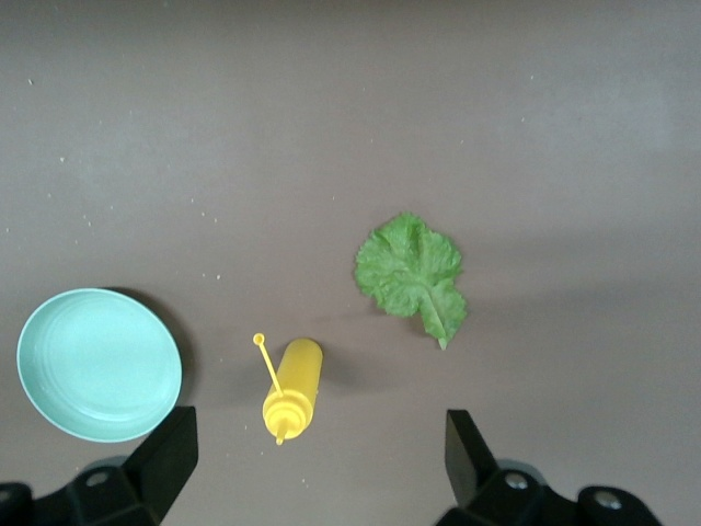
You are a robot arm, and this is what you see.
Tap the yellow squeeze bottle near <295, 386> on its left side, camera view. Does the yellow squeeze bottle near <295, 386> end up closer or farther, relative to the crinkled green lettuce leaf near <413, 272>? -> closer
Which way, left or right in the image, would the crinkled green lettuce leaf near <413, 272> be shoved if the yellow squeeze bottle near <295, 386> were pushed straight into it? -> right
